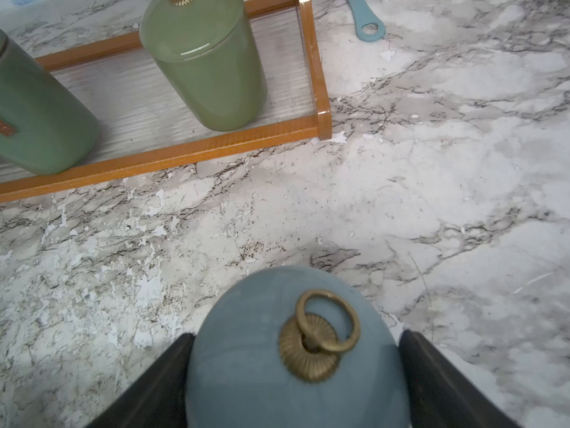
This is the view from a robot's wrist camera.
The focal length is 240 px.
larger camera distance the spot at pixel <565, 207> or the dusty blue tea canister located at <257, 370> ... The spot at pixel <565, 207>.
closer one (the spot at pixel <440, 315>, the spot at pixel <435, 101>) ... The spot at pixel <440, 315>.
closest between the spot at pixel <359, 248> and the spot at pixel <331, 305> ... The spot at pixel <331, 305>.
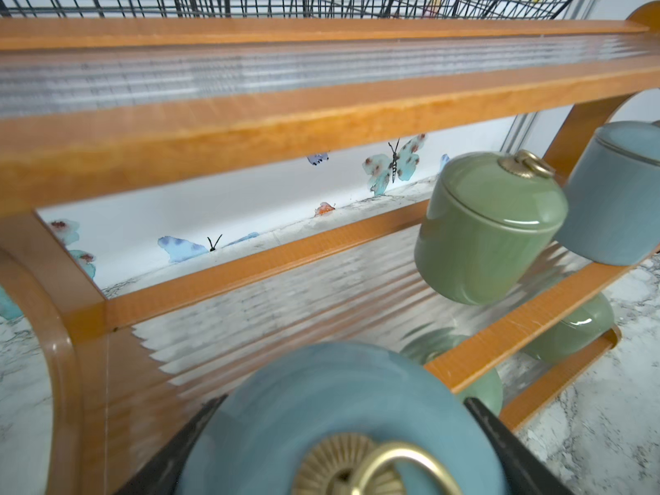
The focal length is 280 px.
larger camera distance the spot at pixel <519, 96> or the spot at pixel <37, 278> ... The spot at pixel <37, 278>.
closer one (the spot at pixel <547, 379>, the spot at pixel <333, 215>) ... The spot at pixel <547, 379>.
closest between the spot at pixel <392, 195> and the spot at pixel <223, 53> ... The spot at pixel <223, 53>.
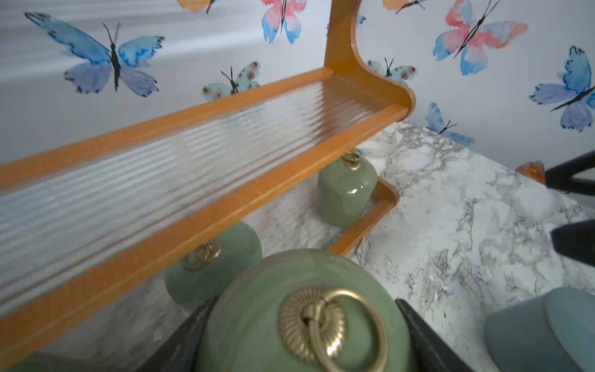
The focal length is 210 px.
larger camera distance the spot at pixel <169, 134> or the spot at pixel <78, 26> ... The spot at pixel <78, 26>.
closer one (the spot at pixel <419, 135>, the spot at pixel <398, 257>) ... The spot at pixel <398, 257>.
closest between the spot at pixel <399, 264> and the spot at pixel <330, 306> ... The spot at pixel <330, 306>.
